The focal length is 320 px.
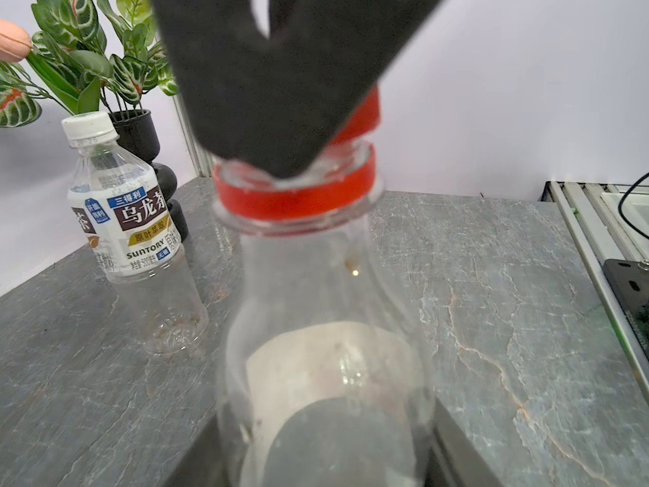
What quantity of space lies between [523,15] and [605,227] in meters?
0.299

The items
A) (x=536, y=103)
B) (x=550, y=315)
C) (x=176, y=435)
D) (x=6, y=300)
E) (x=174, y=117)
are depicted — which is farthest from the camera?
(x=174, y=117)

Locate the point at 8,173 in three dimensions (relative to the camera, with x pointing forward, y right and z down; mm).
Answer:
(450, -451, -95)

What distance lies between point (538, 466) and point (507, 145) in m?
0.465

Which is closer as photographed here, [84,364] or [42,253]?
[84,364]

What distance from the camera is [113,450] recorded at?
0.256m

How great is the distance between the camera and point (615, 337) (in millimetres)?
291

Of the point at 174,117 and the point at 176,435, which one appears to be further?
the point at 174,117

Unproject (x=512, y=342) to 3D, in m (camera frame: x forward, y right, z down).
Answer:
(0.298, 0.171, 0.083)

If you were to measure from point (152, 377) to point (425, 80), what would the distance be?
0.545m

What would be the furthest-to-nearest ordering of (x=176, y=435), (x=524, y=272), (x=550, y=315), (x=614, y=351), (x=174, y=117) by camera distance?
(x=174, y=117) > (x=524, y=272) > (x=550, y=315) > (x=614, y=351) > (x=176, y=435)

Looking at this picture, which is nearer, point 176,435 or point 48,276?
point 176,435

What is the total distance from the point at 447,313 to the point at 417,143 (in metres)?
0.349

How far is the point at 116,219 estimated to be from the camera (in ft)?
0.779

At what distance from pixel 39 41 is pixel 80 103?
77 mm

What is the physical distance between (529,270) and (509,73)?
0.989 feet

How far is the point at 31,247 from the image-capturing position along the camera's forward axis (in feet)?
1.604

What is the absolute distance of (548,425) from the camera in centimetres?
24.0

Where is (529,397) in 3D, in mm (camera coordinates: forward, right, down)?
(257, 160, 111)

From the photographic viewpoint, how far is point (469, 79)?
504 millimetres

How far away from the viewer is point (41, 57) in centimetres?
31.0

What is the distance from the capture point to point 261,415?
0.065m

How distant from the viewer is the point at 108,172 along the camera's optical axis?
23.4cm
